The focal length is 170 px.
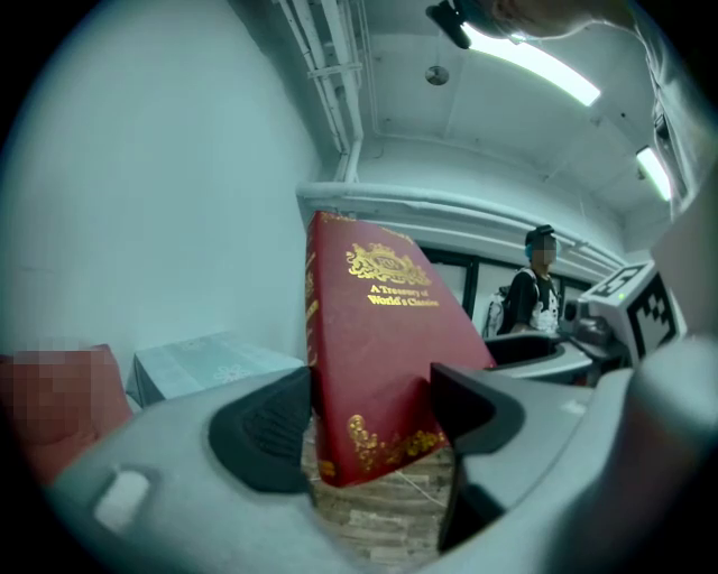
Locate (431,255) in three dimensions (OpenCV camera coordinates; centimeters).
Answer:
(88.7, -39.5, 207.1)

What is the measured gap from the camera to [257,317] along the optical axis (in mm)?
1302

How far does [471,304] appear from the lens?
196.2 centimetres

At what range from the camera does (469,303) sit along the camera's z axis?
6.474 feet

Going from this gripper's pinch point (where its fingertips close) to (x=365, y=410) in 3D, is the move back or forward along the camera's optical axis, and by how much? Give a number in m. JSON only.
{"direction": "back", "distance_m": 0.035}

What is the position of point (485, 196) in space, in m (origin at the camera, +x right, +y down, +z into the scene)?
(1.429, -1.039, 1.583)

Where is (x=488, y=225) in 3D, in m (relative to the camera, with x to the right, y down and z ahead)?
(1.238, -0.589, 1.386)

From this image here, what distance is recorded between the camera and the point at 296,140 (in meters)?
1.273

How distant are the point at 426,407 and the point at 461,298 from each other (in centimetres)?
235.8

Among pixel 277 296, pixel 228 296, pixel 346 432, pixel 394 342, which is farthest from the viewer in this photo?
pixel 277 296

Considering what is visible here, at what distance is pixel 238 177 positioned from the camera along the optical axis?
85.0cm

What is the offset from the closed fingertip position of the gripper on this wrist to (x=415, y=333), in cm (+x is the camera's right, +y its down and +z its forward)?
(3.0, -1.9, 0.6)

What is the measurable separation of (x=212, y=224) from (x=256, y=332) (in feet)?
3.056

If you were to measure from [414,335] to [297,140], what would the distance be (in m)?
1.979

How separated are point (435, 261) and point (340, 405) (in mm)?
2276

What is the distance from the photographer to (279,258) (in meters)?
1.501

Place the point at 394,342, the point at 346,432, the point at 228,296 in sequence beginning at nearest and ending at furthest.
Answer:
the point at 346,432, the point at 394,342, the point at 228,296

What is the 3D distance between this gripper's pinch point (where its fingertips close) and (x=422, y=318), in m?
0.049

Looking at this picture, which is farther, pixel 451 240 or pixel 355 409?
pixel 451 240

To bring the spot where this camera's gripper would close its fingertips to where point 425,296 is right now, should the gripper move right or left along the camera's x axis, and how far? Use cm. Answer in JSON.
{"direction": "right", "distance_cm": 4.7}

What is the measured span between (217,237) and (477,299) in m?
2.719

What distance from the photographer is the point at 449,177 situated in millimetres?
1638

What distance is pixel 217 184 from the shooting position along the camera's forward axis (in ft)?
2.356

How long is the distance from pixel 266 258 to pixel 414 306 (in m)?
1.488

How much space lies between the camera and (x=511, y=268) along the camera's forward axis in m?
1.931

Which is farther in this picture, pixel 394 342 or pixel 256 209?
pixel 256 209

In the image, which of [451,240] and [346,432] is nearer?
[346,432]
